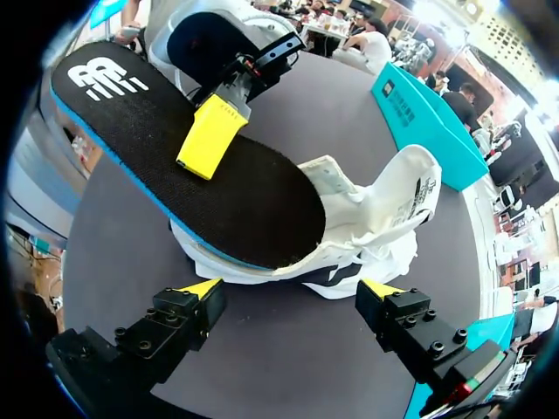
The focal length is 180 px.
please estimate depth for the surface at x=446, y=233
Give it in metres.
~0.31 m

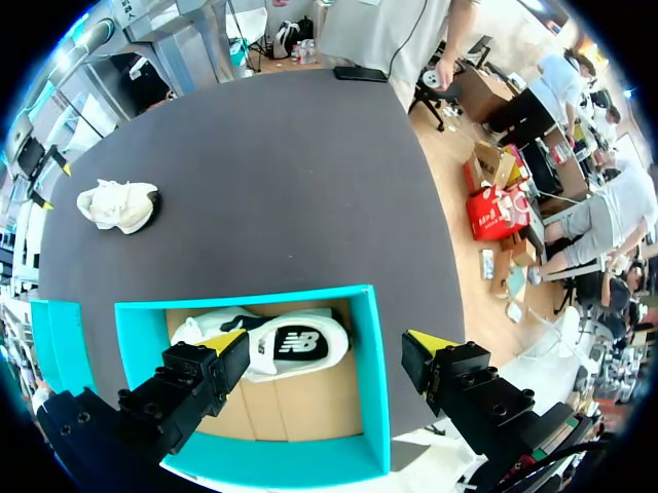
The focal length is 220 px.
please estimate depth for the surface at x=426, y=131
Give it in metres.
~1.42 m

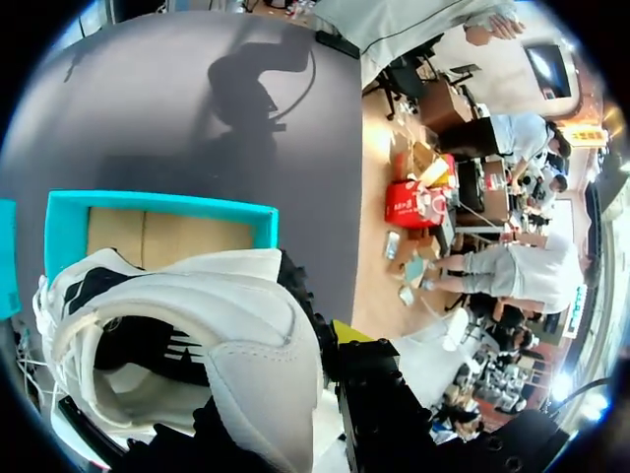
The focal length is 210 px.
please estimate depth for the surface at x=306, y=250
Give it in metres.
~0.42 m

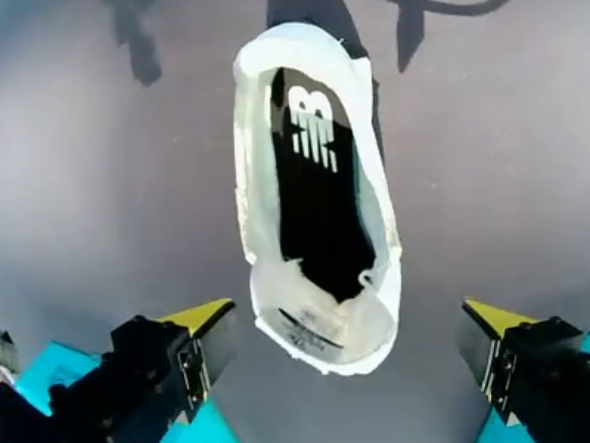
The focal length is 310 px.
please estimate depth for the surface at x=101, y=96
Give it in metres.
~0.26 m

